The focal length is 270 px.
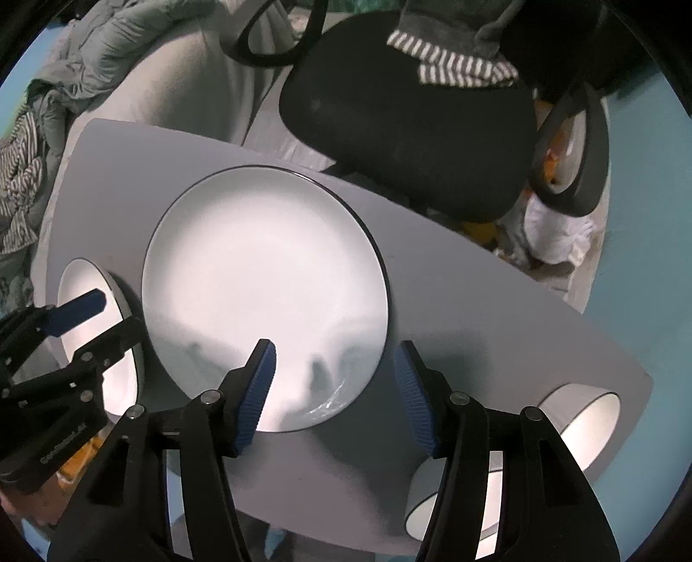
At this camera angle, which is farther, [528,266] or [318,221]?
[528,266]

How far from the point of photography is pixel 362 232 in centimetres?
12.6

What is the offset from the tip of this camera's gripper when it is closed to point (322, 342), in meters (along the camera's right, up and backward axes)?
(-0.010, -0.003, -0.041)

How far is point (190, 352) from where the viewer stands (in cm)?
17.1

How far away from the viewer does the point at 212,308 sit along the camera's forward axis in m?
0.179

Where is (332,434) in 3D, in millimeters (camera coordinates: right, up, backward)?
(-2, -126, -194)

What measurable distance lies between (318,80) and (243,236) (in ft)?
1.221

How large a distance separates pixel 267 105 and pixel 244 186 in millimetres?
924

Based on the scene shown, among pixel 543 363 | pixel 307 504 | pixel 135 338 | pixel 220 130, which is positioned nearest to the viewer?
pixel 135 338

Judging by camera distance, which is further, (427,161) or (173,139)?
(427,161)

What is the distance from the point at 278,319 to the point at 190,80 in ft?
2.438

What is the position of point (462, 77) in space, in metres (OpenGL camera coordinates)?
(0.223, 0.358, -0.324)

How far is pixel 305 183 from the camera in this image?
0.418 ft

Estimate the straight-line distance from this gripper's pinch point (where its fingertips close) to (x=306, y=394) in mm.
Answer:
53

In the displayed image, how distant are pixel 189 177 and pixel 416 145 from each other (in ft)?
1.084

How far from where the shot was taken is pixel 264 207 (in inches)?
5.91

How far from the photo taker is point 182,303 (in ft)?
0.568

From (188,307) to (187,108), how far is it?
694 mm

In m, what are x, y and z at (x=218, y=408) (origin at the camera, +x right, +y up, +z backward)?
(-0.036, -0.039, -0.070)

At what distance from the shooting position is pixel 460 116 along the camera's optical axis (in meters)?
0.346

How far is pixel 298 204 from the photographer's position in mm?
140

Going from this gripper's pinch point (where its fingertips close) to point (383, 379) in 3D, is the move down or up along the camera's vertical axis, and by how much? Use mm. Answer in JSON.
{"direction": "down", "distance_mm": 35}

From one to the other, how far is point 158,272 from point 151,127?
0.510 feet

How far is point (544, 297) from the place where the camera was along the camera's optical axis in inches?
6.38

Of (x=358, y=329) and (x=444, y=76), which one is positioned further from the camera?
(x=444, y=76)

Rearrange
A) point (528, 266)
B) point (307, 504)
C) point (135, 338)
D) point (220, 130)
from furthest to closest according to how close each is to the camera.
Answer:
point (220, 130) → point (528, 266) → point (307, 504) → point (135, 338)

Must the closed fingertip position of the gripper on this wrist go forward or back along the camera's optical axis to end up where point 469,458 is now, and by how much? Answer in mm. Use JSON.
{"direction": "back", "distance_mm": 79}
